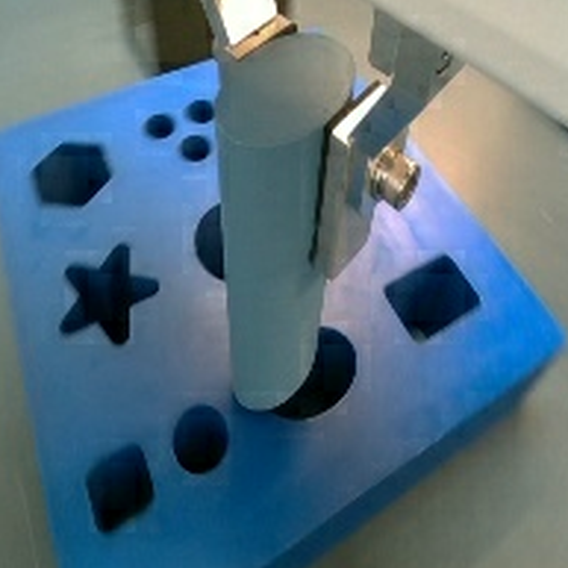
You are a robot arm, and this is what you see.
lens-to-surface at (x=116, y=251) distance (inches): 9
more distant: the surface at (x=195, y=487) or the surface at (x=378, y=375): surface at (x=378, y=375)
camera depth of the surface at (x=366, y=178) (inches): 5
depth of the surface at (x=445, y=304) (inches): 10
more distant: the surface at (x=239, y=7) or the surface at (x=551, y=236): surface at (x=551, y=236)
